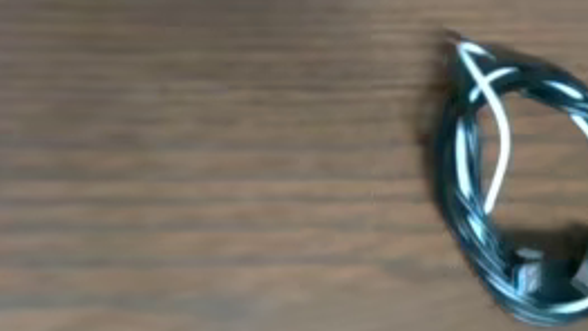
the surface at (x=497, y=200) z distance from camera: 33.1 cm
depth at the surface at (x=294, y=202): 31.4 cm
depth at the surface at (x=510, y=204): 33.2 cm
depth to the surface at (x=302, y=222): 31.4 cm
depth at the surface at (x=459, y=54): 31.7 cm
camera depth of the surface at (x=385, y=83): 33.3 cm
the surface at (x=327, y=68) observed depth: 33.0 cm
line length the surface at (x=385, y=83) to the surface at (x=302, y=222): 7.4 cm
